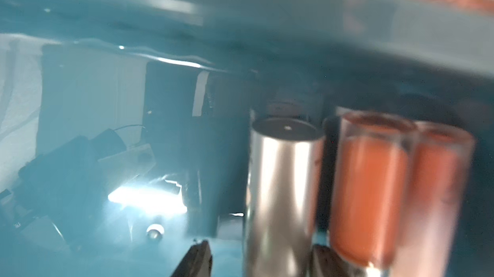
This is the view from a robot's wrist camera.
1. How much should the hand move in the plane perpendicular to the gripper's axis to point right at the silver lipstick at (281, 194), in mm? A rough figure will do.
6 millimetres right, then 31 millimetres up
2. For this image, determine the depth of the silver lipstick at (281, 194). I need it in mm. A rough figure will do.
78 millimetres
